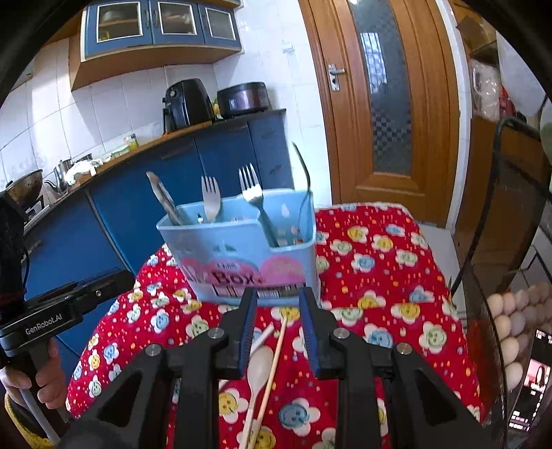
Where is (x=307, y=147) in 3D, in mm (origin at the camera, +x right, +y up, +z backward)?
(212, 629, -1343)

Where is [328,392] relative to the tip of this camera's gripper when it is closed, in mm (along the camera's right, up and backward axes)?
(50, -114, -36)

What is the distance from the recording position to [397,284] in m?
0.258

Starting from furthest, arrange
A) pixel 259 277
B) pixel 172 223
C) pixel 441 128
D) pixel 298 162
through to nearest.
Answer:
pixel 298 162, pixel 441 128, pixel 172 223, pixel 259 277

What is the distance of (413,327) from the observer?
7.59 inches

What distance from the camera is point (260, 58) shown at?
104.6 centimetres

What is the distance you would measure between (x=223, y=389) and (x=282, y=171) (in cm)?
135.8

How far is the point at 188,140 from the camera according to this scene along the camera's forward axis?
2.318ft

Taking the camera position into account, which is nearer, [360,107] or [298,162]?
[360,107]

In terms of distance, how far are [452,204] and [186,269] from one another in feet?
4.904

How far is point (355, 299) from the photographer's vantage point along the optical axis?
0.261 meters

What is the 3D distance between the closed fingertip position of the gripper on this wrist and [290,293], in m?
0.130

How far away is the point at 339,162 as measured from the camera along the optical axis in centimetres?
129.1

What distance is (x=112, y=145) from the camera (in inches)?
30.88

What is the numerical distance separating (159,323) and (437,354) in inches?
14.57

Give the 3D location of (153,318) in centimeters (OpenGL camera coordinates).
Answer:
(-19.5, -12.3, -27.7)

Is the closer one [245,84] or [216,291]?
[216,291]

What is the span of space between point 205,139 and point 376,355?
91.9 cm

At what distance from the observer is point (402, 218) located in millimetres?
370

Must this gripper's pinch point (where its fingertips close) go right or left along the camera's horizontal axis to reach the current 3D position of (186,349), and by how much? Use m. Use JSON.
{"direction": "left", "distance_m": 0.035}

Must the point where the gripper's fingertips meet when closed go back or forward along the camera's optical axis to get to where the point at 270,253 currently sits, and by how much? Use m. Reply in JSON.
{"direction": "forward", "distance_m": 0.090}

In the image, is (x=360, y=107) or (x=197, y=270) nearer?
(x=197, y=270)

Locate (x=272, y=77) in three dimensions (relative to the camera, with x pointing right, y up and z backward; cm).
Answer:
(-2.8, 108.8, -111.1)

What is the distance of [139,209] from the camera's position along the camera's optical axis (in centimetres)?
59.6

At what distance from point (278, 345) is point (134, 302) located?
0.283 metres

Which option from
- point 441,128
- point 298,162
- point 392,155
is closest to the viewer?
point 441,128

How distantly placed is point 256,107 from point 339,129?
52.5 cm
